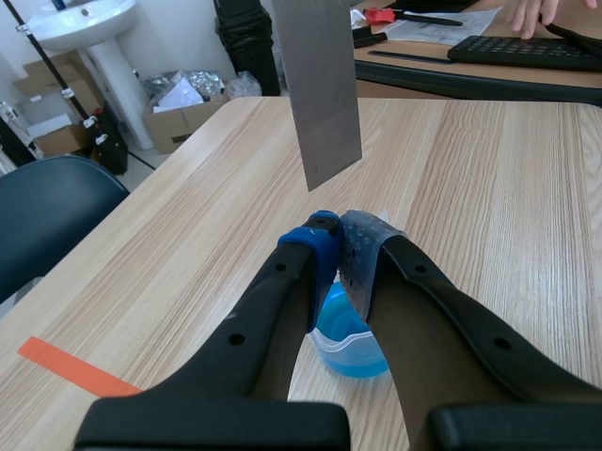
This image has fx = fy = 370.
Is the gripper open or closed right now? The gripper looks closed, with its fingertips together.
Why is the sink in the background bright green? It's not green; it's white.
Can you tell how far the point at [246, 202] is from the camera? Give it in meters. about 0.482 m
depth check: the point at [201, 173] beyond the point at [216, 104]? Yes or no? no
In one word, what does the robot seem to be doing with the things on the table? Stacking
